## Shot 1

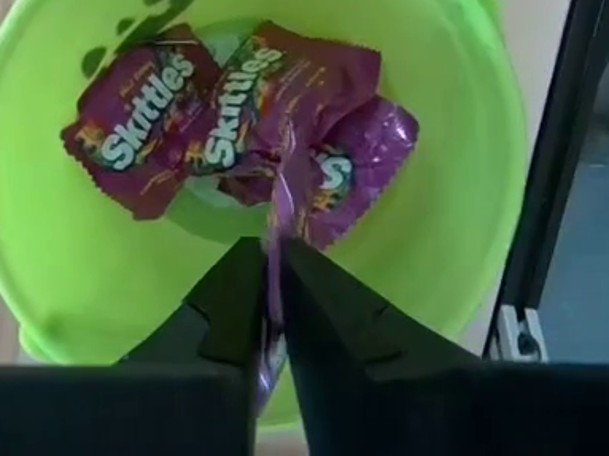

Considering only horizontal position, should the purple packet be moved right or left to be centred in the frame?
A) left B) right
B
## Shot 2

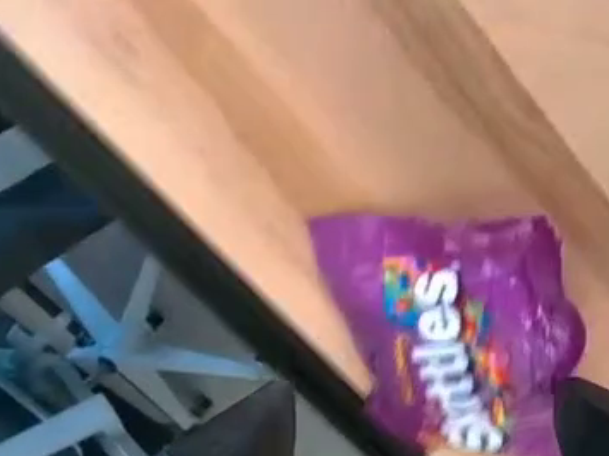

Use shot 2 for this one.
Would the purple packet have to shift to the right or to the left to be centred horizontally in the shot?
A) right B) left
B
